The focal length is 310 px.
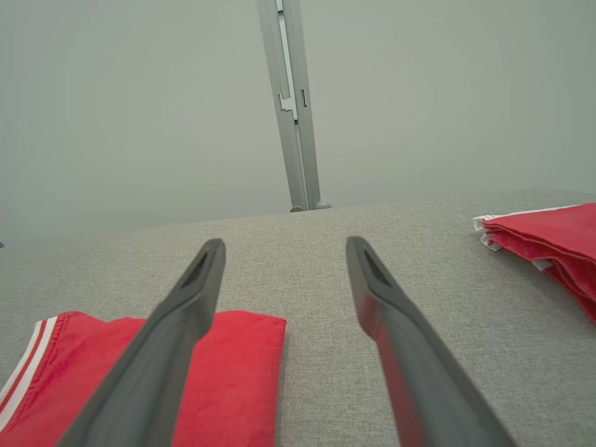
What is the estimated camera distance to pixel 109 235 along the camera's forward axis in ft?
1.577

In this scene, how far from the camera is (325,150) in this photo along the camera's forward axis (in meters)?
0.710

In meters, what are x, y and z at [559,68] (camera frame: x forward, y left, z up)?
(0.601, -0.502, 0.298)

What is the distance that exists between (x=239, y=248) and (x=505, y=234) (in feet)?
0.897

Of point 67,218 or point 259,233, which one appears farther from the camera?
point 67,218

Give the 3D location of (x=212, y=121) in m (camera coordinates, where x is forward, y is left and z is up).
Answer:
(0.684, 0.197, 0.232)

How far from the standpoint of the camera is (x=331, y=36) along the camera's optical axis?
0.600 metres

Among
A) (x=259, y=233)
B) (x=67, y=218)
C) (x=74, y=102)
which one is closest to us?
(x=259, y=233)

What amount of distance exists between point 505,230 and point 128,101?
74.9cm

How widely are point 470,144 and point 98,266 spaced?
2.427 feet

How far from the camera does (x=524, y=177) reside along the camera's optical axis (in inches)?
27.93

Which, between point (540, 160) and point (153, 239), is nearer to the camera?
point (153, 239)

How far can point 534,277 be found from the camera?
27.7cm

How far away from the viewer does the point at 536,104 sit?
0.636 metres

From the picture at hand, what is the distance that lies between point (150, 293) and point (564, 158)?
84.6 centimetres

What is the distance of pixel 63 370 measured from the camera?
21.5cm

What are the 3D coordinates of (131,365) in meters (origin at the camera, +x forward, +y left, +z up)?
(0.061, 0.035, -0.030)

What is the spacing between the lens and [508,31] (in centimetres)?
57.7

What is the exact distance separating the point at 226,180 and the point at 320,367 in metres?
0.602

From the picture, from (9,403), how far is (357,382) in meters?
0.251

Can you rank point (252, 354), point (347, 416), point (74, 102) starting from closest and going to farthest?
1. point (347, 416)
2. point (252, 354)
3. point (74, 102)

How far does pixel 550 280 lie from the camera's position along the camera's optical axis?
0.271 metres
